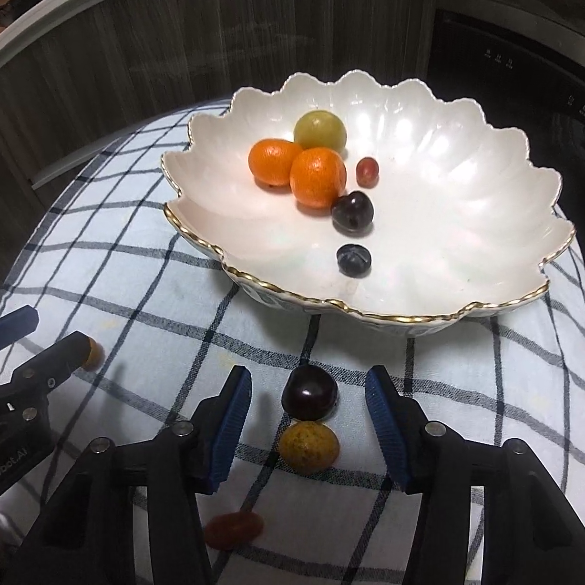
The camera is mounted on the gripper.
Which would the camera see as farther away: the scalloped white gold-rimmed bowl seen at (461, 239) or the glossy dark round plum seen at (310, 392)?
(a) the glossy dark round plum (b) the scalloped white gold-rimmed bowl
b
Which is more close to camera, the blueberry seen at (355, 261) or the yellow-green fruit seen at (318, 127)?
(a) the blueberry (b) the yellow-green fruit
a
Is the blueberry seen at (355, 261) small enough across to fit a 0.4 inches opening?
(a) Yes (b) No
b
